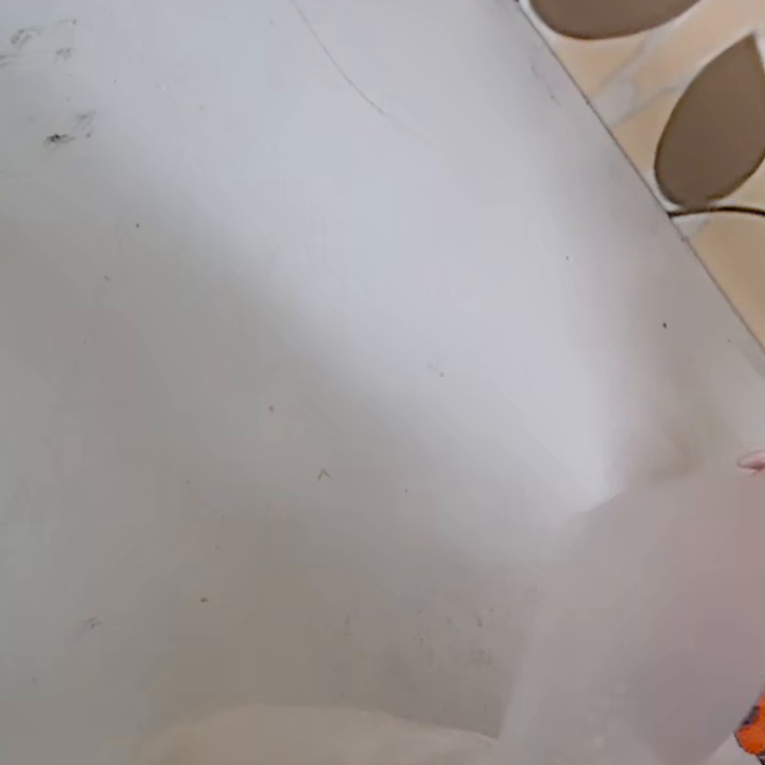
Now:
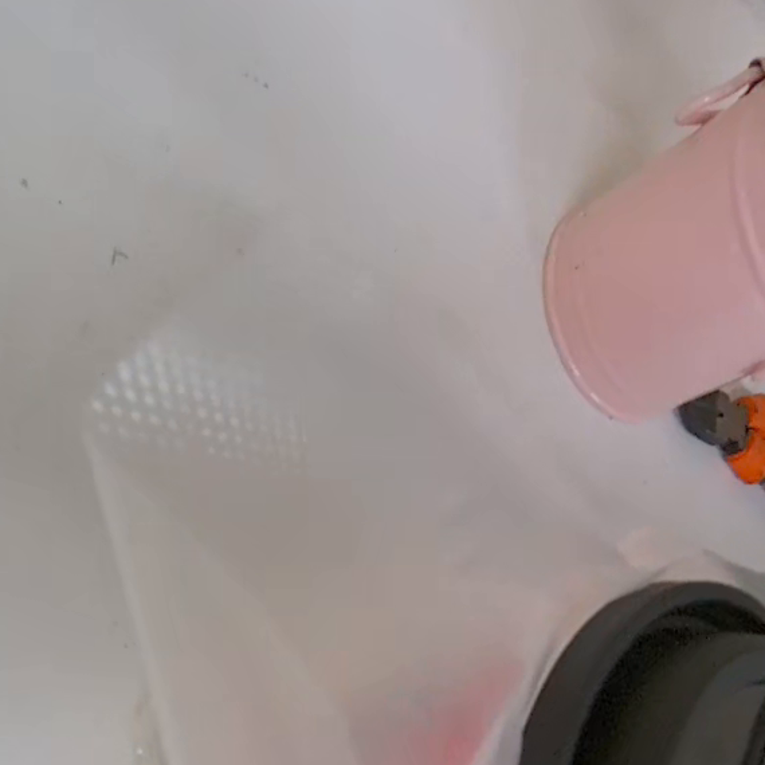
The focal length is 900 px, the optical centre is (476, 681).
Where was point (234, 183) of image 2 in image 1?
[410, 438]
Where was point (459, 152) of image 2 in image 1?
[566, 449]
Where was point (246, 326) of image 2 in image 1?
[402, 545]
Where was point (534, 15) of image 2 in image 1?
[626, 363]
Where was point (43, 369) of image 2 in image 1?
[257, 546]
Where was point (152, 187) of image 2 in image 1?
[355, 429]
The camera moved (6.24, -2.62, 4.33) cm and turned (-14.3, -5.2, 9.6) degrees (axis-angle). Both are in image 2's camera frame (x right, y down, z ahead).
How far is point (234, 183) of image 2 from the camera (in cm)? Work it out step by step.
In image 1: (410, 438)
Lens distortion: small, but non-square pixels can throw off triangulation
Depth by eye: about 29.6 cm
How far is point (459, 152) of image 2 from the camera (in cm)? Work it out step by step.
In image 1: (566, 449)
Lens distortion: small, but non-square pixels can throw off triangulation
Depth by eye: about 35.8 cm
